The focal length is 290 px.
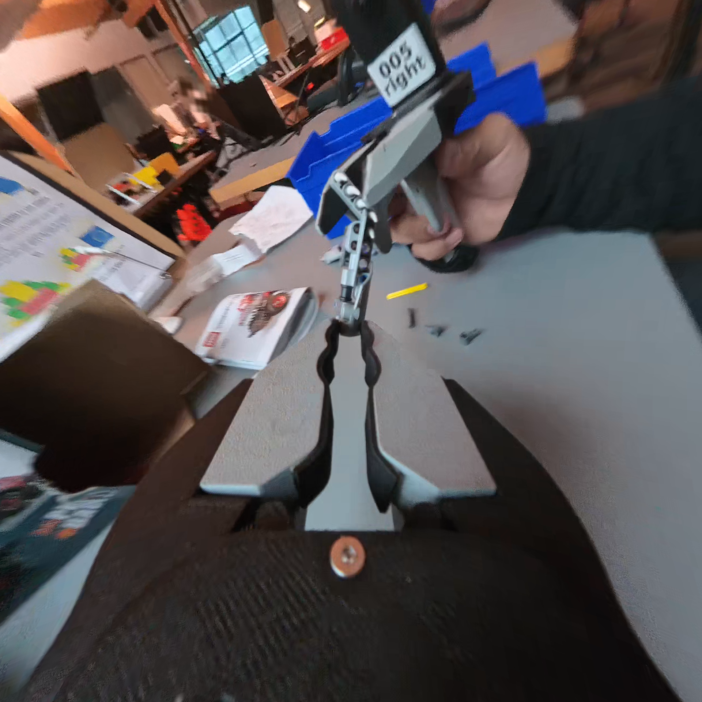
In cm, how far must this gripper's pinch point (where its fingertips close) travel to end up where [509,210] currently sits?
18.2

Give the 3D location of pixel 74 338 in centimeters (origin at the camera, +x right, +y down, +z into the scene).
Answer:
(-23.9, -1.1, 25.4)

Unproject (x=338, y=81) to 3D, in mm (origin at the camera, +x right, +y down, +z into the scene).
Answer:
(-30, -650, 711)

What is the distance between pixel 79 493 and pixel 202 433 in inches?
8.56

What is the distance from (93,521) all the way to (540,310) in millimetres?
388

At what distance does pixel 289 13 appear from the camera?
4.713 metres

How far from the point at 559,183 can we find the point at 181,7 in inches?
296.29

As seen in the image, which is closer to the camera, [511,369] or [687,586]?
[687,586]

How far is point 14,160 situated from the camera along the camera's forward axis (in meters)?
0.359

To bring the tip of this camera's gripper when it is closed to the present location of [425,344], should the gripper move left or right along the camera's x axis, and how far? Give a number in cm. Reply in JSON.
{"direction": "right", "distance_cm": 6.2}

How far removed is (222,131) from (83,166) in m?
2.153

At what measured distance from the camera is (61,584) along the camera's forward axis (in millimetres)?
229

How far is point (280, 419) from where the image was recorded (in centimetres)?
8.1

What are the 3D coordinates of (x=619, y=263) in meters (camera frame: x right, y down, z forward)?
(0.202, -0.066, 0.221)

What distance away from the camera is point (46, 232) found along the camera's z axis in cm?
34.9

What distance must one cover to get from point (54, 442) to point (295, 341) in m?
0.239

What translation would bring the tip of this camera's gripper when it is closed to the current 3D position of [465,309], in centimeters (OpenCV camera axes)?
(9.8, -2.0, 10.0)

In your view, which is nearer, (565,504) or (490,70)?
(565,504)

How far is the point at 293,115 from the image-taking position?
1.616 m

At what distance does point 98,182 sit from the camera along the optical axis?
1564mm

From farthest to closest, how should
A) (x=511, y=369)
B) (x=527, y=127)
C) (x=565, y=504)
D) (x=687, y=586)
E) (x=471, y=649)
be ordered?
(x=527, y=127) → (x=511, y=369) → (x=687, y=586) → (x=565, y=504) → (x=471, y=649)

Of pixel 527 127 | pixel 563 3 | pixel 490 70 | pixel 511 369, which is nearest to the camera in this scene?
pixel 511 369

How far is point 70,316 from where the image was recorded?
247 mm

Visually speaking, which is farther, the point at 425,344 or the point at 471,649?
the point at 425,344

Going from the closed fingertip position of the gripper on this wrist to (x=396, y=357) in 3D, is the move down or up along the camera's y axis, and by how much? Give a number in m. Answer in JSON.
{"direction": "down", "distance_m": 0.017}

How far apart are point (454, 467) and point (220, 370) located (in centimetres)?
31.8

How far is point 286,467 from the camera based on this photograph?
6.8 cm
